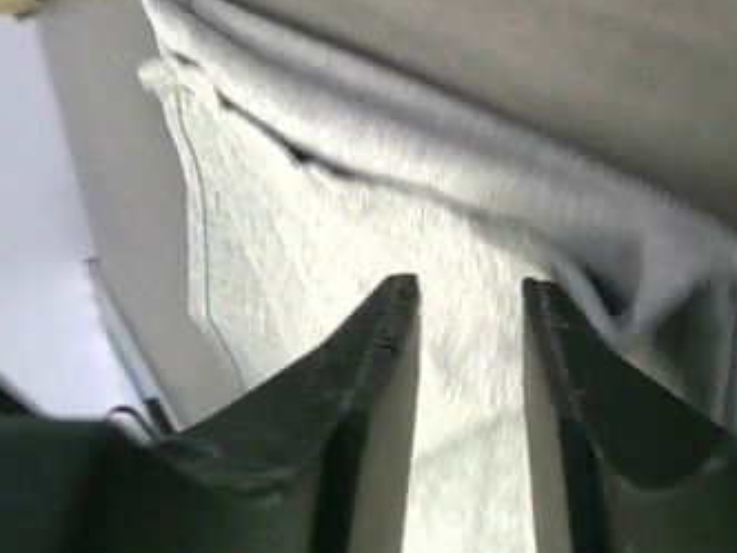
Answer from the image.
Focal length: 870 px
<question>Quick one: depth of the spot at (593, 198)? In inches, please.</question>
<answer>It's 5.2 in away.</answer>
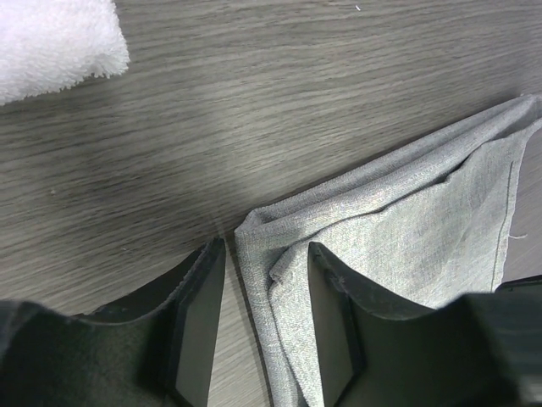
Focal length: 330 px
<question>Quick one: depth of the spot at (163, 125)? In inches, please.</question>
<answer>It's 5.0 in away.</answer>
